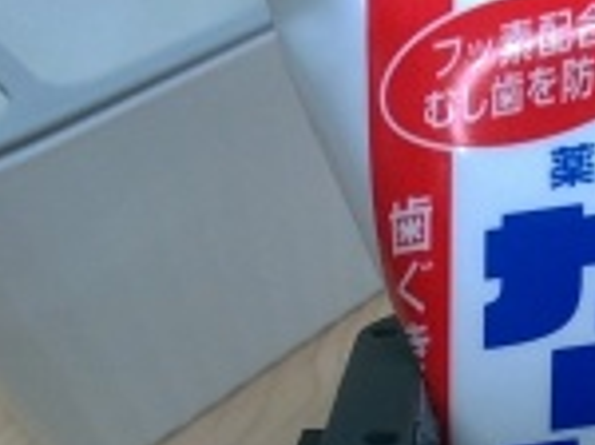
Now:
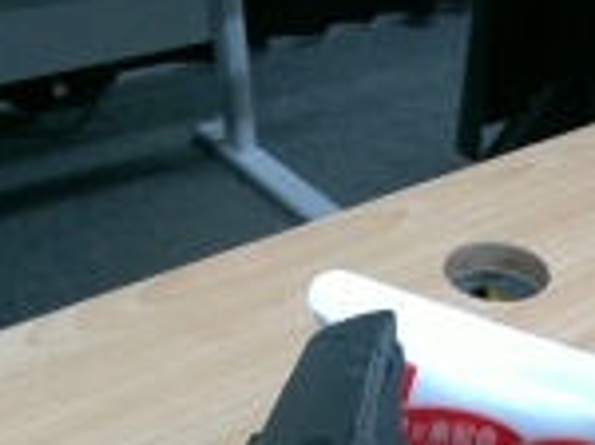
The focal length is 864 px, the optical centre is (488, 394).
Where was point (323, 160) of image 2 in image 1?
out of view
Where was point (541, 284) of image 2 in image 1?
out of view
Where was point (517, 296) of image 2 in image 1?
out of view
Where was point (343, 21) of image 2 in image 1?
out of view
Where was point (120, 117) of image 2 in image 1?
out of view
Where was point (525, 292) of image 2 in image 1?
out of view
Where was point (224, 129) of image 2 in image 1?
out of view
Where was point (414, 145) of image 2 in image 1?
out of view
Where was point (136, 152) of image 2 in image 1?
out of view
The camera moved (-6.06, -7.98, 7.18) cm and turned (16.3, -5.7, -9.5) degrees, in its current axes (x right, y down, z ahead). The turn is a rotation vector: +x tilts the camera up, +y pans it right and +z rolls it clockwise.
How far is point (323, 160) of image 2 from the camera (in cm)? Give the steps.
Match in image 1: out of view, so can't triangulate
Depth by eye ≈ 182.4 cm
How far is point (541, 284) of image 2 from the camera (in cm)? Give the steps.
Match in image 1: out of view, so can't triangulate
Depth by eye ≈ 40.4 cm
